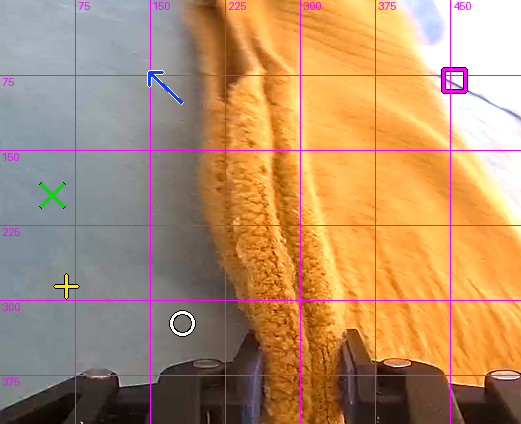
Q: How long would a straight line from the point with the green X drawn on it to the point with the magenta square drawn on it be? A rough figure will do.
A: Roughly 42 cm.
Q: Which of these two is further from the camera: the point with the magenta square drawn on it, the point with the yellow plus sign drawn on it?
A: The point with the magenta square drawn on it.
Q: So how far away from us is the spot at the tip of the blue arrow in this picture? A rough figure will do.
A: Roughly 27 cm.
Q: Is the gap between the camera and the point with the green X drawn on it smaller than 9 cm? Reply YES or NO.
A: NO.
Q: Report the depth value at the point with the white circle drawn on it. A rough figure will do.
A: Roughly 18 cm.
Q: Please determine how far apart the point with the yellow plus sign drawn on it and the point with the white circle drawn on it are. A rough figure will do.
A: Roughly 4 cm.
